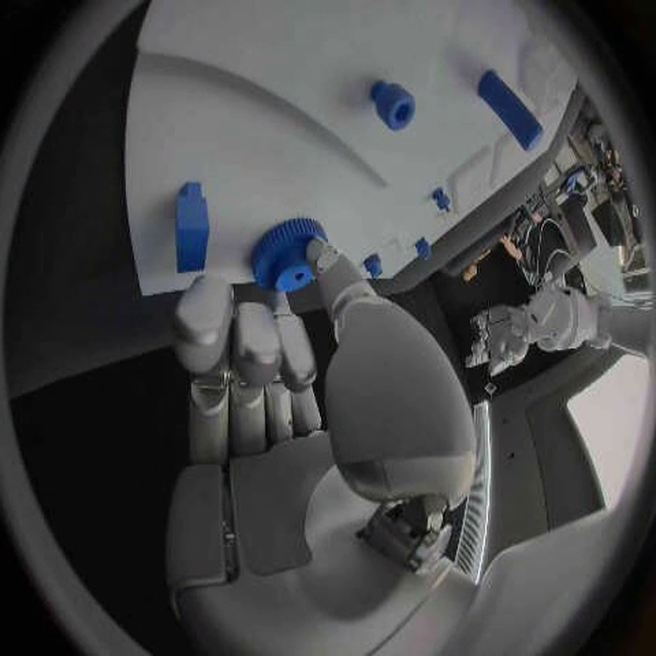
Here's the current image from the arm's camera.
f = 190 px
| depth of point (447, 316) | 2411 millimetres |
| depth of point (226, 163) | 62 millimetres |
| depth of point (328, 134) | 70 millimetres |
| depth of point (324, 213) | 122 millimetres |
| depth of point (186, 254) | 60 millimetres |
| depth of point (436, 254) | 420 millimetres |
